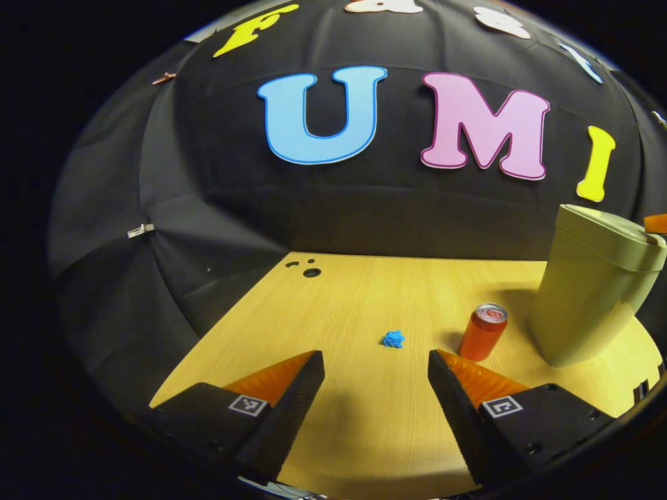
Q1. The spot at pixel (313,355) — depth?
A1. 14.2 cm.

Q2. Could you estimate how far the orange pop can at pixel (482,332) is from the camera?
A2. 25.5 cm.

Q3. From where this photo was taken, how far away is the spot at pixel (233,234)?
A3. 69.4 cm.

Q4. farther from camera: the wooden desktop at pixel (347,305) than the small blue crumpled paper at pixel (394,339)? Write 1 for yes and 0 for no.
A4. 1

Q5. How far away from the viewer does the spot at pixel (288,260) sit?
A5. 74.3 cm.

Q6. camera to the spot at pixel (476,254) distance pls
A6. 58.2 cm.

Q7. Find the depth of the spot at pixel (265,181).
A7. 59.8 cm.

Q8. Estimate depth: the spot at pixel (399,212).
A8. 57.5 cm.

